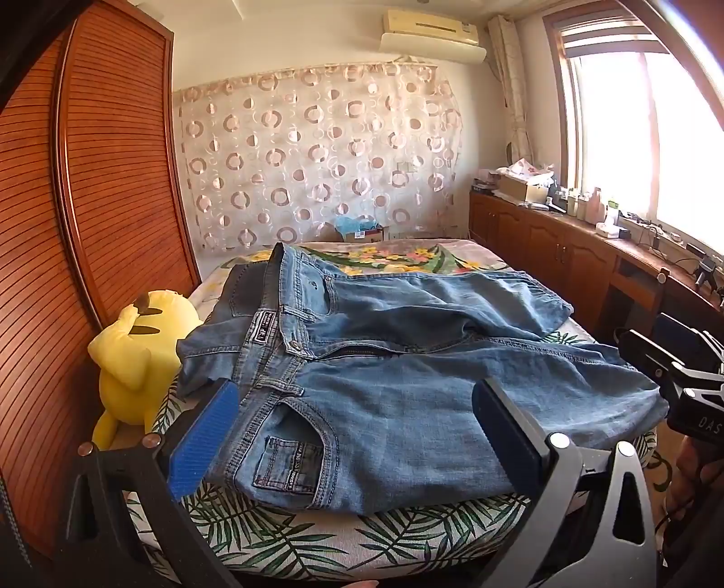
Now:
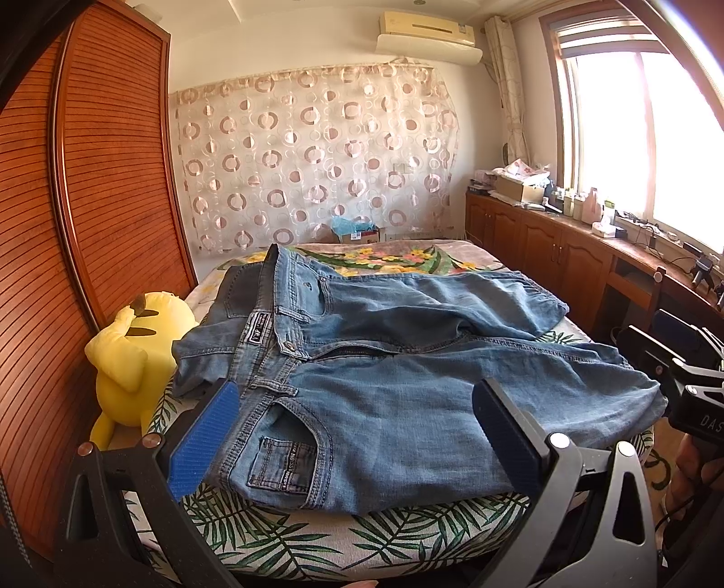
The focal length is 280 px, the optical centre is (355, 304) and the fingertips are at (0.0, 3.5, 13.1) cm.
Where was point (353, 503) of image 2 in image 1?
[359, 503]
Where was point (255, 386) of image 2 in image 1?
[261, 385]
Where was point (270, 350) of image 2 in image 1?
[275, 350]
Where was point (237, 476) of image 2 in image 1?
[243, 476]
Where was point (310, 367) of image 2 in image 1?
[316, 367]
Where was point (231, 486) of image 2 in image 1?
[237, 486]
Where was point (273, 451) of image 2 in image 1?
[278, 451]
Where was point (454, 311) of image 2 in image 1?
[459, 311]
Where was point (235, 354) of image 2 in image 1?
[241, 353]
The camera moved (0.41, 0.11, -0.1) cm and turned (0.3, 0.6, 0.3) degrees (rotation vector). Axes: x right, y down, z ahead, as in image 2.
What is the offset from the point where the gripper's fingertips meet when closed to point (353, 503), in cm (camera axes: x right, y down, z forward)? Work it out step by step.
Same point in image 1: (359, 503)
Lens distortion: too large to triangulate
Estimated depth: about 18.3 cm
Right of the camera: about -0.2 cm
Down from the camera: about 16.0 cm
Offset = (right, down, depth) - fingertips = (-0.2, 16.0, 18.3) - (0.0, 3.5, 13.1) = (-0.2, 12.5, 5.2) cm
Between the fingers? no
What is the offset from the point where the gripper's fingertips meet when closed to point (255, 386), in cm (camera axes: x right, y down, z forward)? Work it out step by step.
Same point in image 1: (261, 385)
Lens distortion: small
With the camera's turn undone = (261, 385) rotated by (-0.3, -0.6, -0.3) degrees = (258, 387)
Parallax in x = 258 - 255 = 3 px, too small to triangulate
Estimated depth: about 28.7 cm
Right of the camera: about -11.0 cm
Down from the camera: about 9.1 cm
Offset = (right, down, depth) - fingertips = (-11.0, 9.1, 28.7) - (0.0, 3.5, 13.1) = (-11.0, 5.6, 15.6) cm
Between the fingers? no
